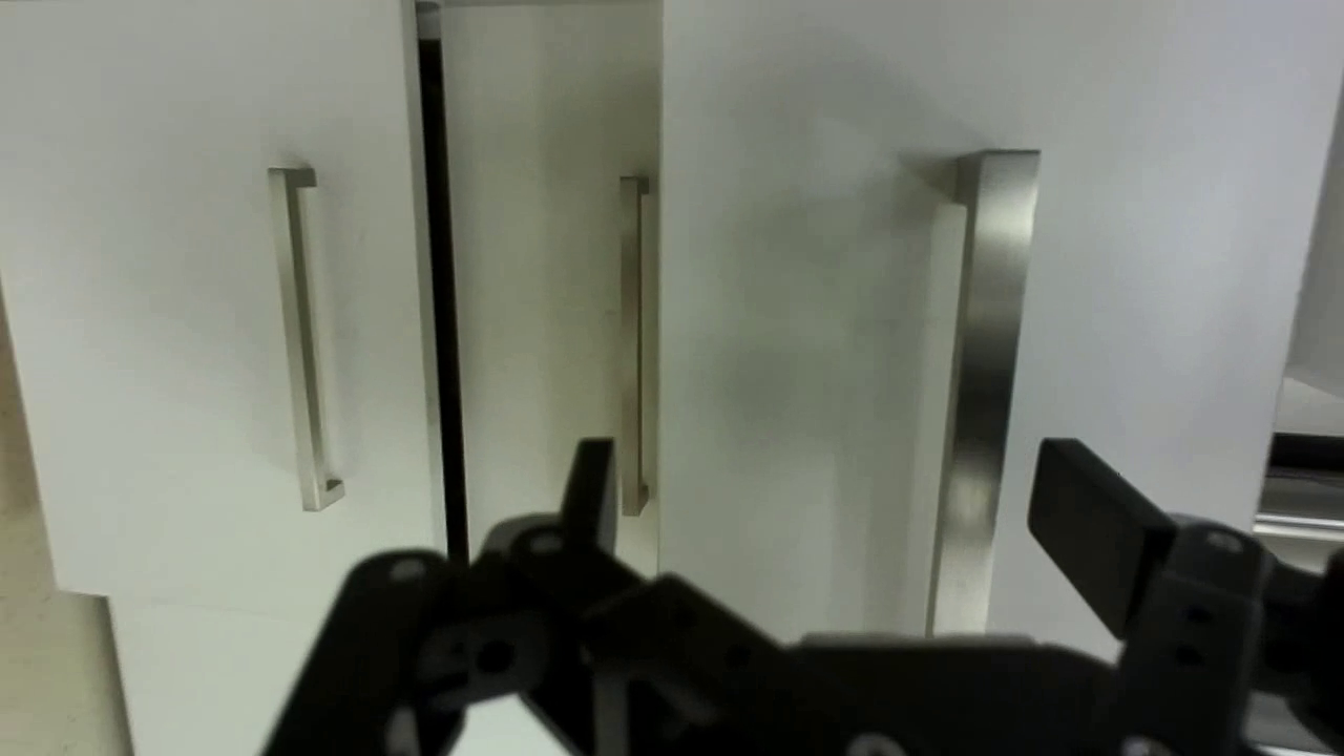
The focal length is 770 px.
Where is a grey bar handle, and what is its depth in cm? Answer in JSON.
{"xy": [319, 484], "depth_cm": 60.3}
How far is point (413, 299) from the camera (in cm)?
56.7
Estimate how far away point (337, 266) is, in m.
0.569
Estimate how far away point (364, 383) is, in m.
0.589
